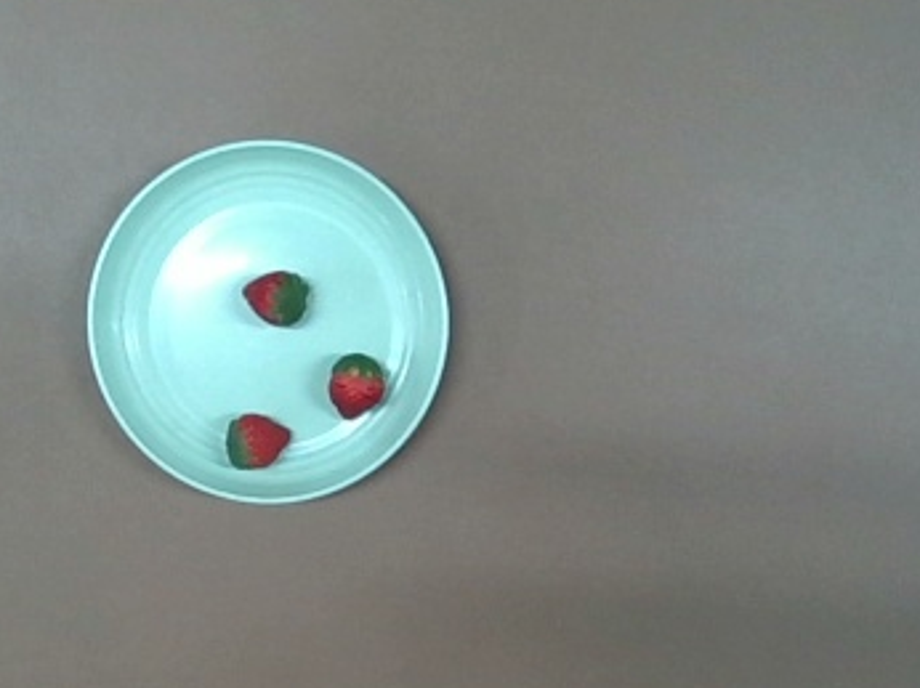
**Looking at the plate located at x=182, y=351, how wide is it (mm)? Leave out the unit.**
199

**What distance is the plate located at x=182, y=351 from the camera at (mm)? Leave out the unit.**
589

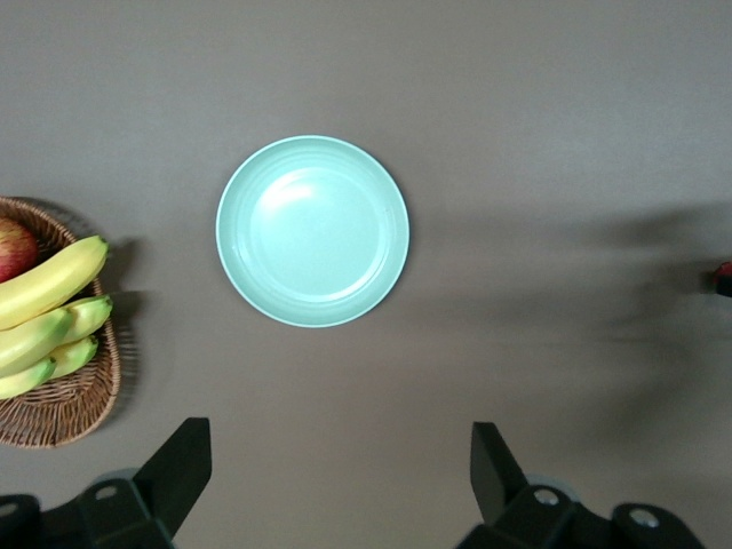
**What distance is the plate from the camera at (mm)? Leave out the unit.**
474

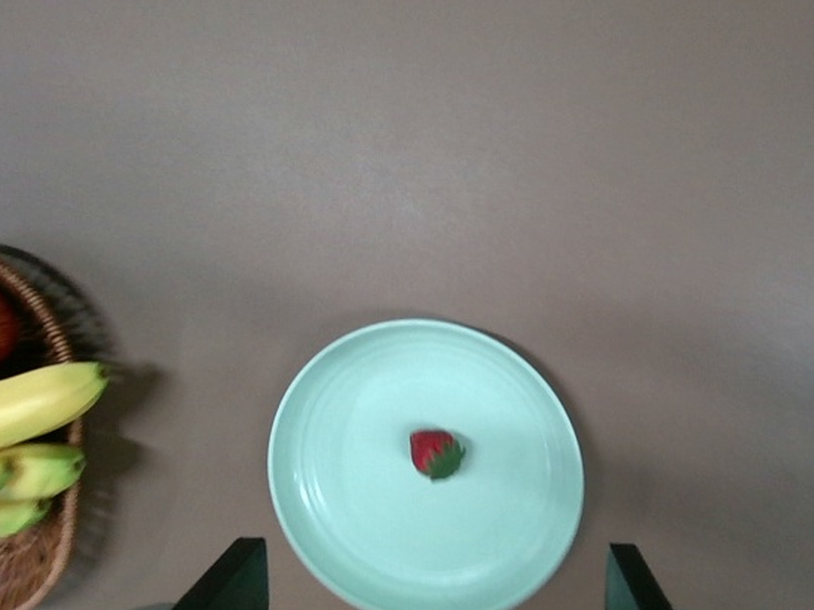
**What distance is the small red strawberry located at x=437, y=454 from the camera at (mm)? Leave out the unit.**
342

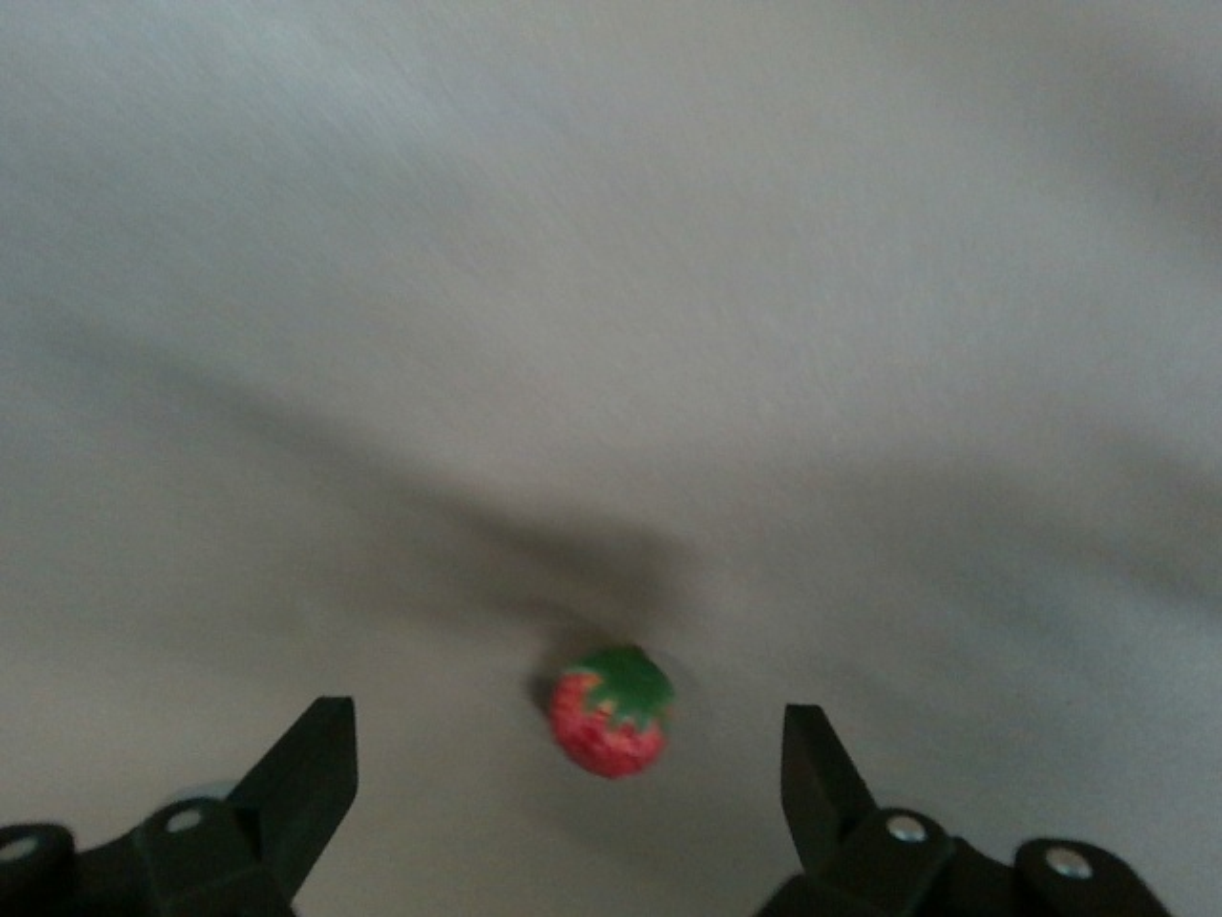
**What distance is the small red strawberry from the camera at (mm)? Leave out the unit.**
185

